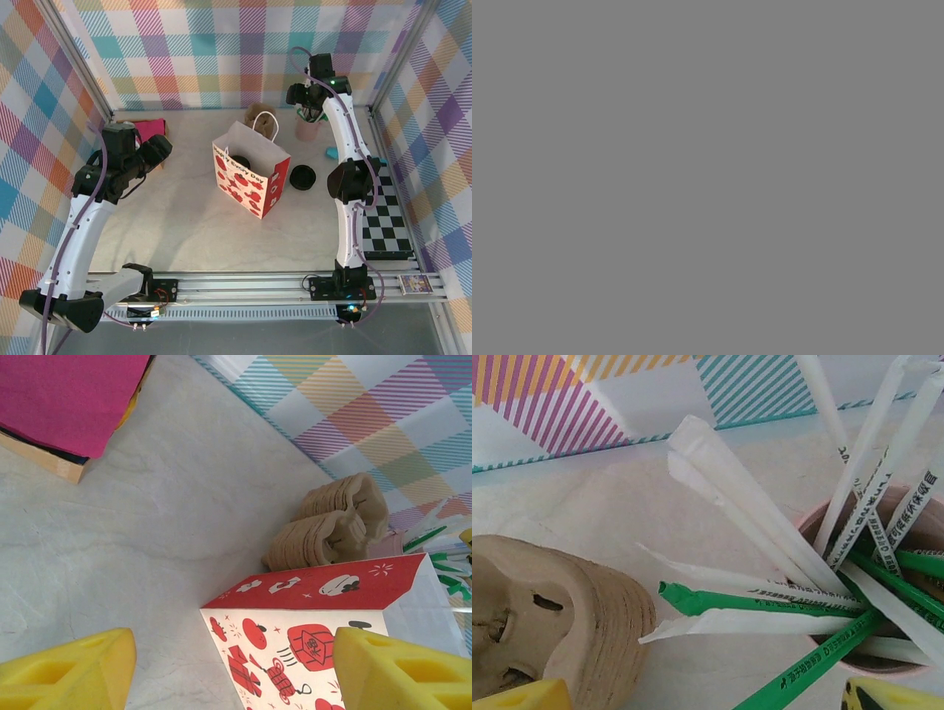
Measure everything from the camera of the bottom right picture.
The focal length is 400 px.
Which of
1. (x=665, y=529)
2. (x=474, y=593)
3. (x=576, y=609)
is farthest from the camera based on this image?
(x=665, y=529)

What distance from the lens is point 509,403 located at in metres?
0.322

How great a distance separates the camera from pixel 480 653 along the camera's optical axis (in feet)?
0.747

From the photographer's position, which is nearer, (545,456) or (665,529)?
(665,529)

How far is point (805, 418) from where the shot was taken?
0.352 meters

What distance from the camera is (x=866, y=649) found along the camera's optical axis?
19.5 cm

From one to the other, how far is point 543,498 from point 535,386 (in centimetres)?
11.4

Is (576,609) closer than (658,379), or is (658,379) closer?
(576,609)

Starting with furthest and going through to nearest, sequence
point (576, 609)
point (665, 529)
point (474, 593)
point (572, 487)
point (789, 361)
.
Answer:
point (572, 487) → point (665, 529) → point (789, 361) → point (474, 593) → point (576, 609)

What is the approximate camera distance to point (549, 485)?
1.259 ft

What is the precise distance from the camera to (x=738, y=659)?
305 millimetres

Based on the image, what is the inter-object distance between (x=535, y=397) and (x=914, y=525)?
288mm

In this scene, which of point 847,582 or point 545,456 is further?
point 545,456

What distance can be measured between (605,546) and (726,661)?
14.7 cm

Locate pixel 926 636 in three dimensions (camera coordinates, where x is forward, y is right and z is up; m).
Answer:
(0.161, 0.090, -0.043)

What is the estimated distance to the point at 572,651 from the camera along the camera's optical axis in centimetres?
18.7

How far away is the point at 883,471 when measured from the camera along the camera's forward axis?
17.0 cm

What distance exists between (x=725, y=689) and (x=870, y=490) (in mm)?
195

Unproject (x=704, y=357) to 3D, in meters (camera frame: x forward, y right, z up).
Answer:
(0.286, -0.002, 0.124)

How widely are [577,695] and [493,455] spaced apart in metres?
0.306

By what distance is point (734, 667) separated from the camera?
30.4 centimetres

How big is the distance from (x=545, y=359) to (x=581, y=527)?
0.145 meters

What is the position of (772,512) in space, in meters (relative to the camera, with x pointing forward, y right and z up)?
(0.166, 0.027, 0.008)
